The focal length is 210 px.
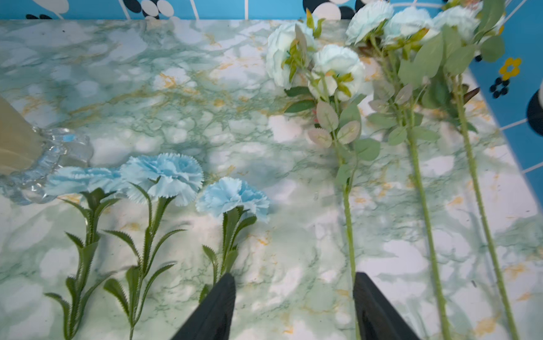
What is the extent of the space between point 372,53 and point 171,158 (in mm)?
346

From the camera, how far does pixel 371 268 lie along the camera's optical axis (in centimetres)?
21.9

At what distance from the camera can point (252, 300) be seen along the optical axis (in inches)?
8.39

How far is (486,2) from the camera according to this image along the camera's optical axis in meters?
0.248

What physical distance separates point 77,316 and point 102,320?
0.067 ft

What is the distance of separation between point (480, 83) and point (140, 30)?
0.626 m

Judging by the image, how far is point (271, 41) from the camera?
277 millimetres

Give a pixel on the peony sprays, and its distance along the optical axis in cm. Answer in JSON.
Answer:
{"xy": [337, 65], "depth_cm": 26.0}

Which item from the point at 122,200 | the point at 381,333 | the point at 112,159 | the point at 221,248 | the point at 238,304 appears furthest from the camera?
the point at 112,159

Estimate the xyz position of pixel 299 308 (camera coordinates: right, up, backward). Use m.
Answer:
(0.029, -0.129, -0.209)

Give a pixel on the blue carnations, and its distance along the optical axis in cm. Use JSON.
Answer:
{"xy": [164, 177], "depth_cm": 21.3}

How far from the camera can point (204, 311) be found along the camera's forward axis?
0.070 m

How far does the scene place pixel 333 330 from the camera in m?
0.200

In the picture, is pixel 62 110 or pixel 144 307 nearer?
pixel 144 307

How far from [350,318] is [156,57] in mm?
431

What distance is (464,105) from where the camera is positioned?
286 mm

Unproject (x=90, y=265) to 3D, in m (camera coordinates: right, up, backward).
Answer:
(-0.177, -0.087, -0.222)

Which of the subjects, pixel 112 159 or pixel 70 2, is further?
pixel 70 2

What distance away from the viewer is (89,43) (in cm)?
36.3
